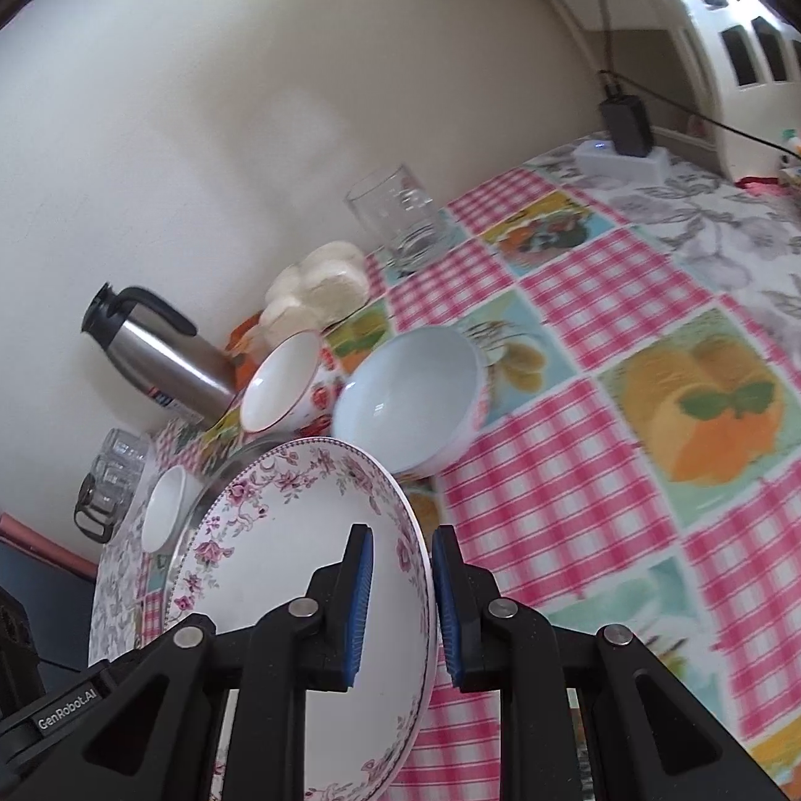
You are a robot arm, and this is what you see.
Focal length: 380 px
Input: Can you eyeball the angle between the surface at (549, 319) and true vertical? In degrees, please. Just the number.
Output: 90
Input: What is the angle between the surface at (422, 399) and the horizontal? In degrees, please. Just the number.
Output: 11
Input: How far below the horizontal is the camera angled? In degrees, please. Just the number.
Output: 41
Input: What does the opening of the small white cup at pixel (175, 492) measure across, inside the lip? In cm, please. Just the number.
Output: 10.7
